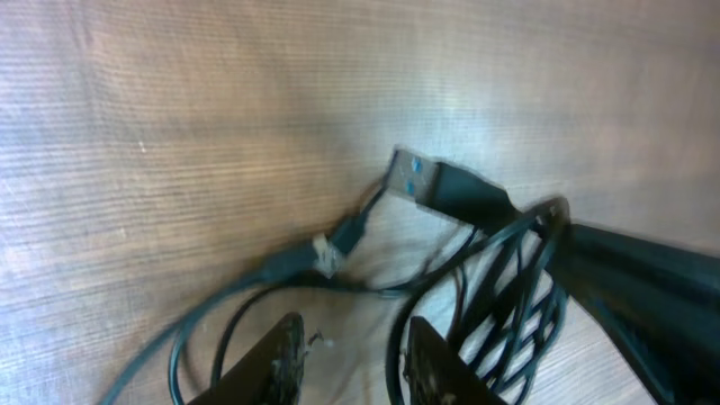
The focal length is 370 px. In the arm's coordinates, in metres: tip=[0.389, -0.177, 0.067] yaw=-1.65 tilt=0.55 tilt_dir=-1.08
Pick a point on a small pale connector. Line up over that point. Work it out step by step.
Small pale connector: pixel (327, 253)
Spot straight below the gripper: (278, 252)
Gap right in the image ≈ 0.024 m
Gap up in the image ≈ -0.004 m
Image right, in the arm's axes = (cos(yaw), sin(yaw)) = (cos(-1.65), sin(-1.65)) = (-0.079, -0.997)
Image up, in the arm's axes = (-sin(yaw), cos(yaw)) = (0.997, -0.079)
Move = gap right · image right + gap up · image up = 0.024 · (-0.079, -0.997) + (-0.004) · (0.997, -0.079) = (-0.006, -0.024) m
New position = tip + move = (0.389, -0.177) + (-0.006, -0.024) = (0.383, -0.201) m
Length of the move = √((-0.006)² + (-0.024)²) = 0.025 m
Lined up before moving (within 0.02 m)? 0.025 ≥ 0.02, so no
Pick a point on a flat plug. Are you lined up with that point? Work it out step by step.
Flat plug: pixel (415, 178)
Spot straight below the gripper: (278, 252)
Gap right in the image ≈ 0.019 m
Gap up in the image ≈ 0.040 m
Image right, in the arm's axes = (cos(yaw), sin(yaw)) = (cos(-1.65), sin(-1.65)) = (-0.079, -0.997)
Image up, in the arm's axes = (-sin(yaw), cos(yaw)) = (0.997, -0.079)
Move = gap right · image right + gap up · image up = 0.019 · (-0.079, -0.997) + 0.040 · (0.997, -0.079) = (0.038, -0.022) m
New position = tip + move = (0.389, -0.177) + (0.038, -0.022) = (0.427, -0.199) m
Length of the move = √(0.038² + (-0.022)²) = 0.044 m
Lined up (within 0.02 m)? 0.044 ≥ 0.02, so no
